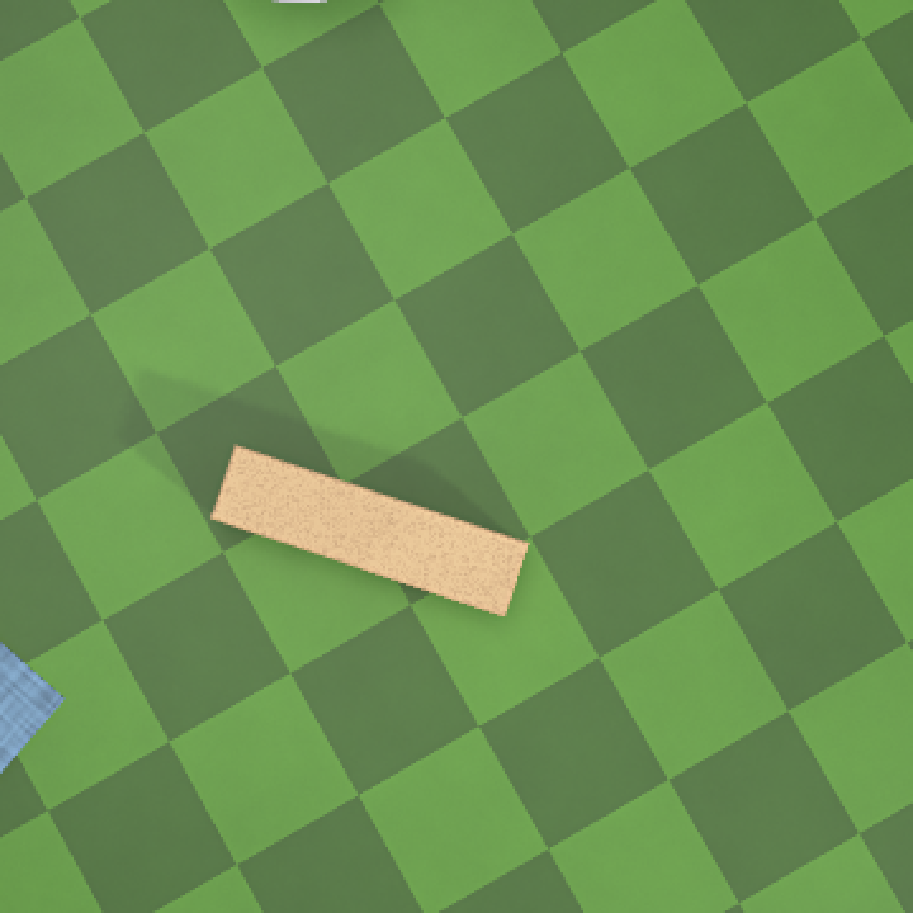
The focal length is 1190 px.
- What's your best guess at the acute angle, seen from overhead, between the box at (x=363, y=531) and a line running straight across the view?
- 18 degrees
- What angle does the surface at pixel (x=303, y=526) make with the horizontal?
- 0 degrees
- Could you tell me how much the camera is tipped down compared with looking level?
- 84 degrees
